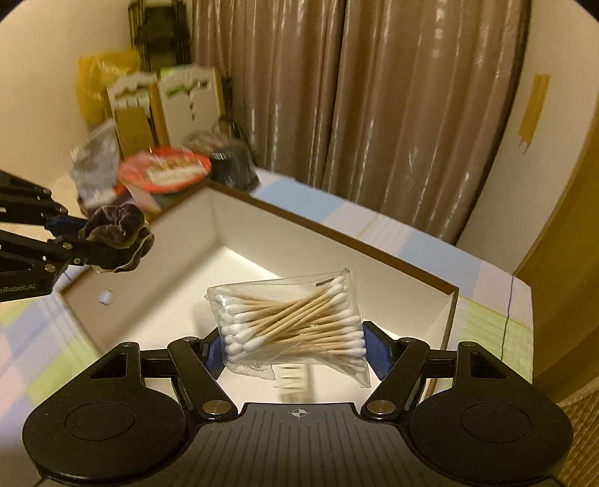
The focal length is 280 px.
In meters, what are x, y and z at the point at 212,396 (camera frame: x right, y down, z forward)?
(-0.021, 0.033, 0.060)

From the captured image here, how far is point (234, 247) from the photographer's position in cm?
41.7

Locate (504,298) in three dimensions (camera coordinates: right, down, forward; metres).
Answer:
(0.351, 0.066, 0.383)

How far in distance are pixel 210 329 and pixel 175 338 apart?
0.157 ft

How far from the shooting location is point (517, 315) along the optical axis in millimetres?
357

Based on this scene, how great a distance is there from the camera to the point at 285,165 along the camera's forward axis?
5.272 ft

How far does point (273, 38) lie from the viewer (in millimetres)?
1119

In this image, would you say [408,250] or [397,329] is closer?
[397,329]

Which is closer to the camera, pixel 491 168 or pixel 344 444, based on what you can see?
pixel 344 444

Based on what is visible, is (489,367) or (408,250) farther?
(408,250)

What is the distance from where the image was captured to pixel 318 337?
0.125 m

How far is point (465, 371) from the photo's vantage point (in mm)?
65

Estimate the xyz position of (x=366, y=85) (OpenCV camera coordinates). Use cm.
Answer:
(32.2, -83.7, 113.1)

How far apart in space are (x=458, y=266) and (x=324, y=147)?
116.4cm

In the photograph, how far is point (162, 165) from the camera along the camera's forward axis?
43.7 cm

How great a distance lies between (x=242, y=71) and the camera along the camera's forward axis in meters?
1.329

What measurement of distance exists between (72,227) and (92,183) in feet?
3.530

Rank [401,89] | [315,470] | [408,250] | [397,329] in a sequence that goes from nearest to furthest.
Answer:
[315,470]
[397,329]
[408,250]
[401,89]

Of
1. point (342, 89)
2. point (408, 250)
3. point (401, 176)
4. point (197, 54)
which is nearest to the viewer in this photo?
point (408, 250)

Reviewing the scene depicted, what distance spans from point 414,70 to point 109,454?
1390mm

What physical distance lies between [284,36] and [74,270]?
1380 millimetres

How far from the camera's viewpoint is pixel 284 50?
113.6cm

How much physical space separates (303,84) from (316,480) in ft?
5.070
